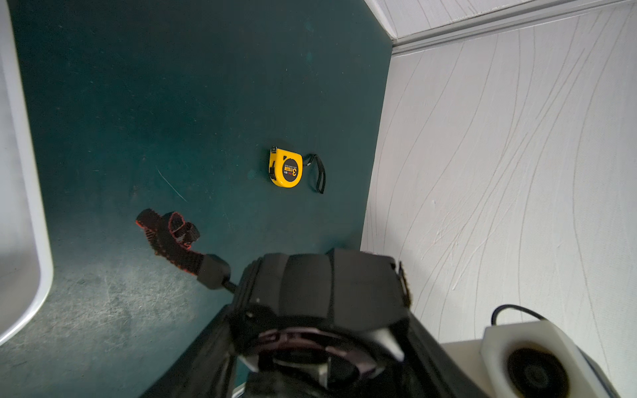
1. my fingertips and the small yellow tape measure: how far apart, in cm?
around 26.8 centimeters
